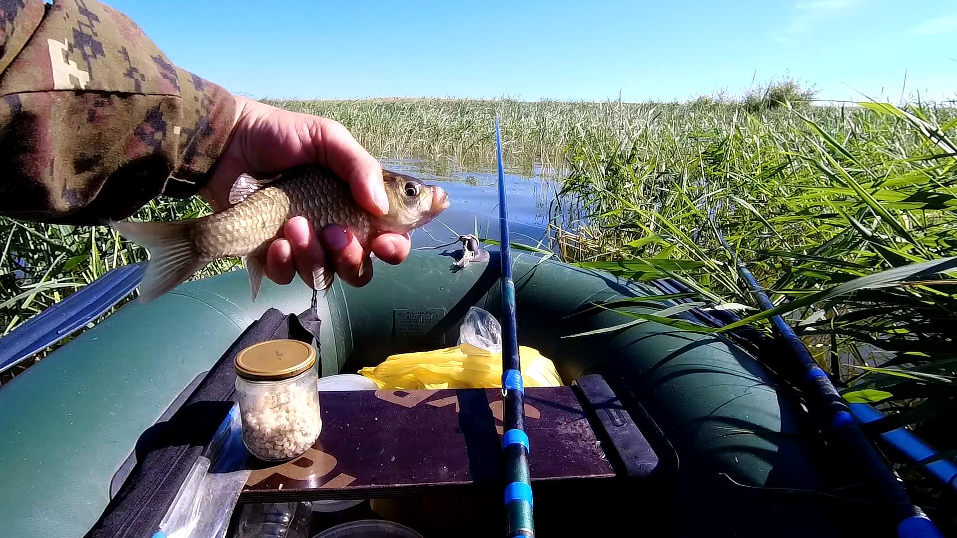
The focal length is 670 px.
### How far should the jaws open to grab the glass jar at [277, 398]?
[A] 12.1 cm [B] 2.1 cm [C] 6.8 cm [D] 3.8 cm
[C] 6.8 cm

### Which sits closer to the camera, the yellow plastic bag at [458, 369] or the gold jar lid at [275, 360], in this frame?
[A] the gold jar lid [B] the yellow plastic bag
[A] the gold jar lid

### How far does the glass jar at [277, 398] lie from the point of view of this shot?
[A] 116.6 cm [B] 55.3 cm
[B] 55.3 cm

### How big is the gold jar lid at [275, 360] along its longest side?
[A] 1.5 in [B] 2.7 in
[B] 2.7 in

